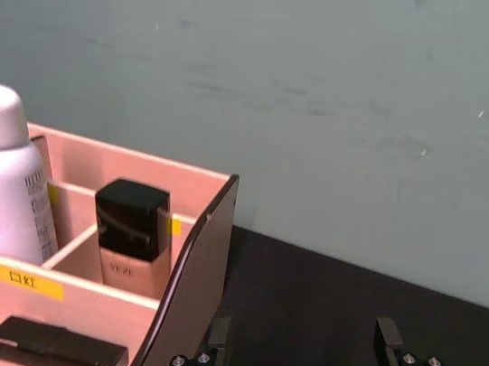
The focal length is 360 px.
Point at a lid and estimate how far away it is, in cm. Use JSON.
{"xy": [133, 214], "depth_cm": 20.8}
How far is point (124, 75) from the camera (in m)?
0.422
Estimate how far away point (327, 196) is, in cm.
42.8
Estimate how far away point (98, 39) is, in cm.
41.0
